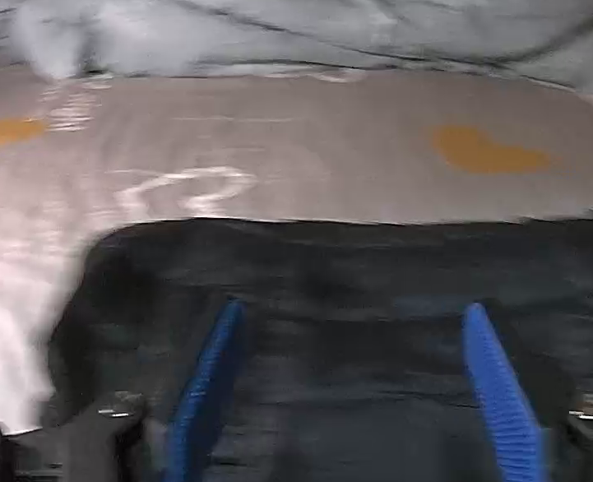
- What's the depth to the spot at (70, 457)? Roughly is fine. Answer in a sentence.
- I'd say 7 cm.
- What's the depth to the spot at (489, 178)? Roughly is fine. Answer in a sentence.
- I'd say 49 cm.
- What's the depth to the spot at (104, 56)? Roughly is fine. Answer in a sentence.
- I'd say 67 cm.
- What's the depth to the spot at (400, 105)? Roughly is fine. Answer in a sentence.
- I'd say 62 cm.
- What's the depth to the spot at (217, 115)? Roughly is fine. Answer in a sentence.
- I'd say 60 cm.
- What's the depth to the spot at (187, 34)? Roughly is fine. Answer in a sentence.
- I'd say 64 cm.
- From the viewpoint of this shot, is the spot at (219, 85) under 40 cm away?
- No.
